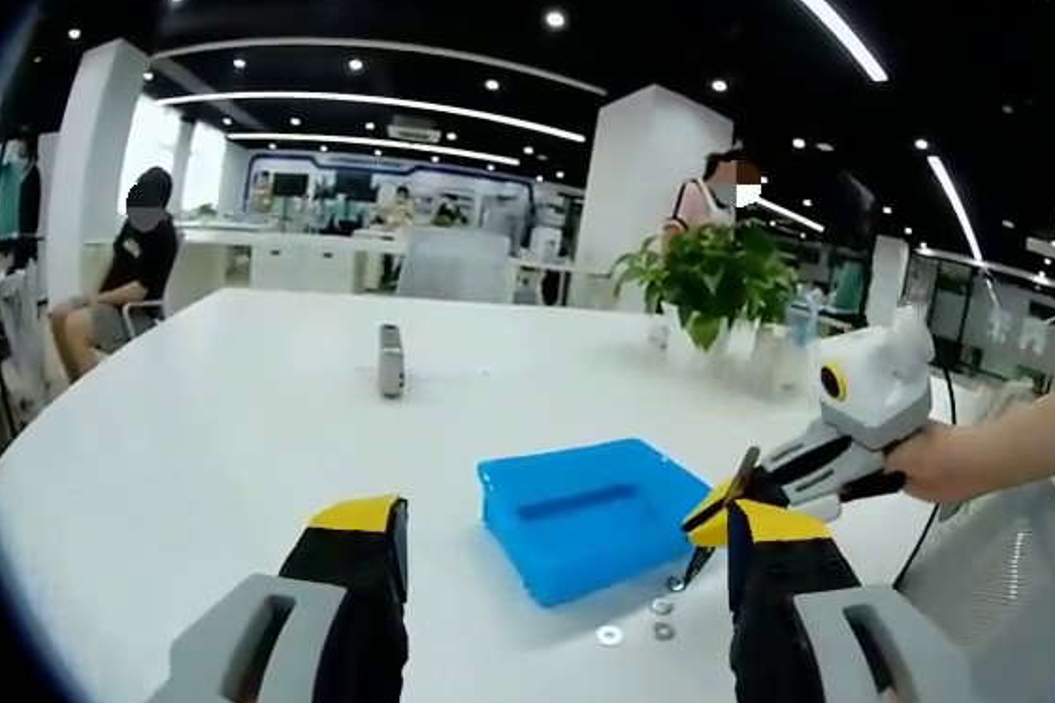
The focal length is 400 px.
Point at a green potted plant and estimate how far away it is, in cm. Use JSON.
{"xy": [724, 274], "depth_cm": 71.6}
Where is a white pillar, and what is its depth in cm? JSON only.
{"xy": [656, 136], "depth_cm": 311.2}
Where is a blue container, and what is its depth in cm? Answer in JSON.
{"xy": [584, 519], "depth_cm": 31.1}
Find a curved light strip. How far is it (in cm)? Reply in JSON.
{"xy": [841, 27], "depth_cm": 119.7}
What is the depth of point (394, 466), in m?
0.336
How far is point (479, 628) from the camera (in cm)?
18.3
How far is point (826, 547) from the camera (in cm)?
6.9
